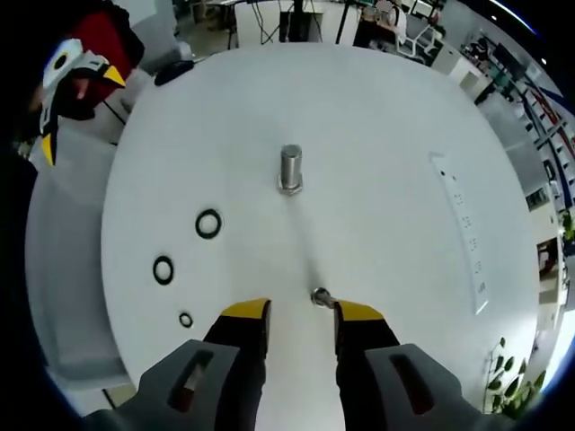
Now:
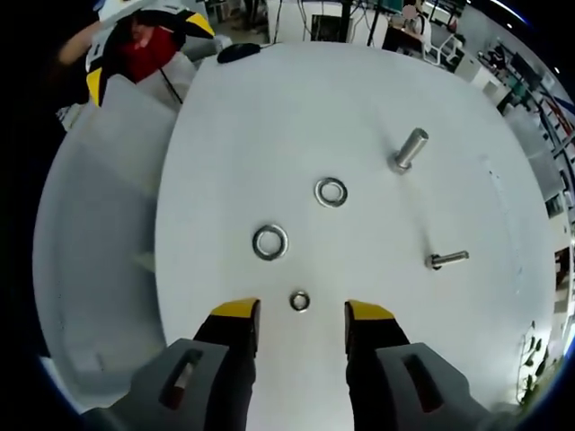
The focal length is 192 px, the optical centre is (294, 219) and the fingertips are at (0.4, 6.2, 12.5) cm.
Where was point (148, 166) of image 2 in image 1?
[100, 191]
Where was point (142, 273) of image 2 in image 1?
[97, 283]
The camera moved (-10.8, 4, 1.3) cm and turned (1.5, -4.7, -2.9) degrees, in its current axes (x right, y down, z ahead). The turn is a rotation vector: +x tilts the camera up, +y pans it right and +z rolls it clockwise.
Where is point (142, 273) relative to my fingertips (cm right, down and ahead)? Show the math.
Same point in image 1: (97, 283)
Lens distortion: too large to triangulate
Depth by eye ~ 16.9 cm
Right of the camera ~ -18.2 cm
Down from the camera ~ 6.5 cm
Offset = (right, down, depth) - fingertips = (-18.2, 6.5, 16.9) - (0.4, 6.2, 12.5) = (-18.6, 0.3, 4.4) cm
Is that point where the fingertips would close? no
